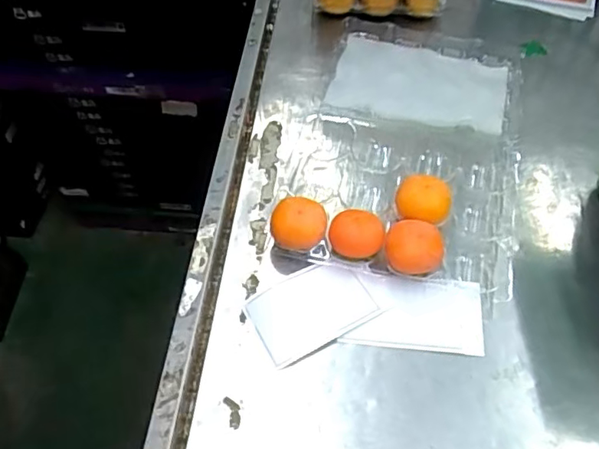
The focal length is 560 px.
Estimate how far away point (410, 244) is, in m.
0.476
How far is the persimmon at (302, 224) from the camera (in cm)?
52.2
